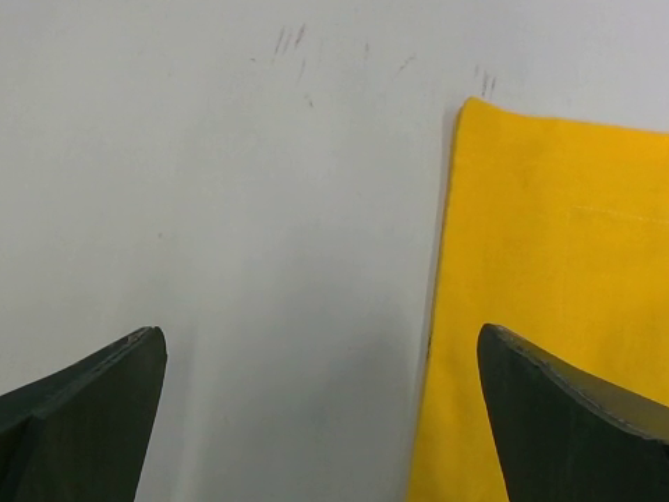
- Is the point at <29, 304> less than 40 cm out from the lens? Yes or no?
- Yes
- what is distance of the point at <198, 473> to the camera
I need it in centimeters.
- The depth is 17.1 cm.
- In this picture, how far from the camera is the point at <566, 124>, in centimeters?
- 23.5 cm or so.
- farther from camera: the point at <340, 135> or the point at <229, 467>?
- I think the point at <340, 135>.
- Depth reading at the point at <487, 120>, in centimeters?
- Roughly 23.4 cm.
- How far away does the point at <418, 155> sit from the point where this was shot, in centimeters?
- 22.9 cm.
